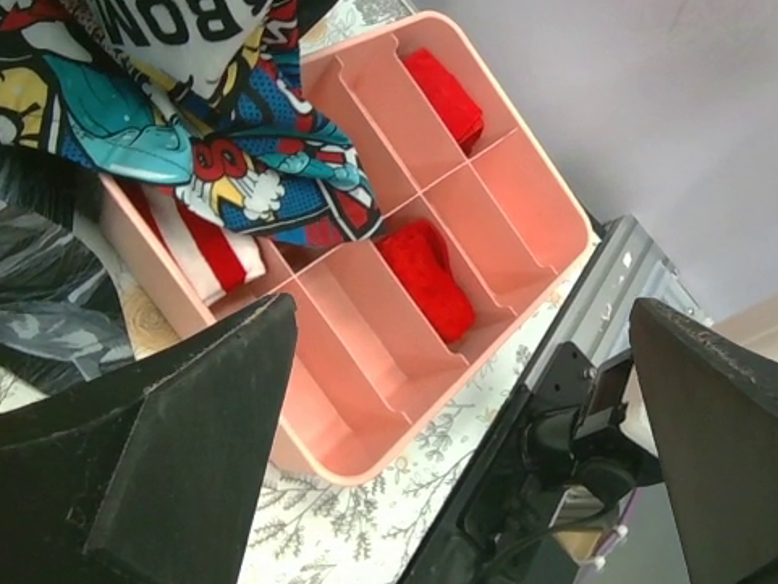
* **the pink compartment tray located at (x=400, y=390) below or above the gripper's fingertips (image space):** below
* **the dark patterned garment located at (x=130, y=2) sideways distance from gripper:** left: 153 millimeters
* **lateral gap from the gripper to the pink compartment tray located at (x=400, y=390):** left: 47 millimeters
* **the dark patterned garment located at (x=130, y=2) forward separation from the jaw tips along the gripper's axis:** 180 millimeters
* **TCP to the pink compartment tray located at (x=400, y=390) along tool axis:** 122 millimeters
